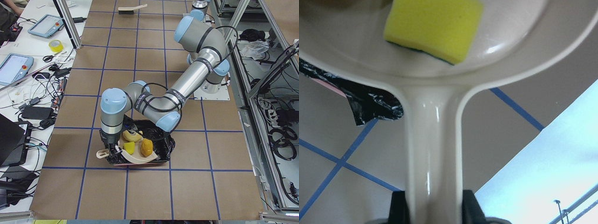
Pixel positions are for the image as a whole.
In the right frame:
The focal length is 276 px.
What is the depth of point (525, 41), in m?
0.194
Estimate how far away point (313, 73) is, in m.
0.266
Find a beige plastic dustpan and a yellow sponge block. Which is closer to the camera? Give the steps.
Beige plastic dustpan: at (432, 140), depth ≈ 15.0 cm
Yellow sponge block: at (433, 27), depth ≈ 17.8 cm
Comparison: 15.0 < 17.8
Closer to the camera: beige plastic dustpan
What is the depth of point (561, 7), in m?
0.182
